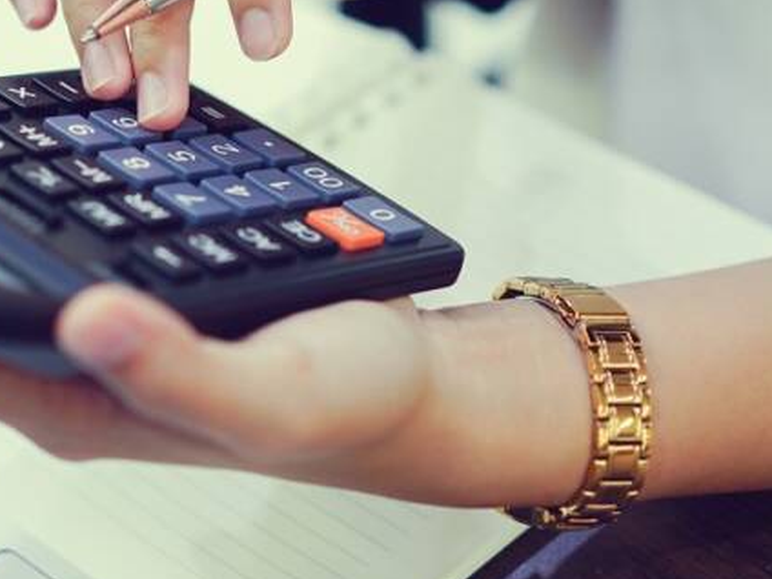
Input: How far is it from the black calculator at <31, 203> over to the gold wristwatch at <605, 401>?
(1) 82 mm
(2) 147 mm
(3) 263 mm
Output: (2)
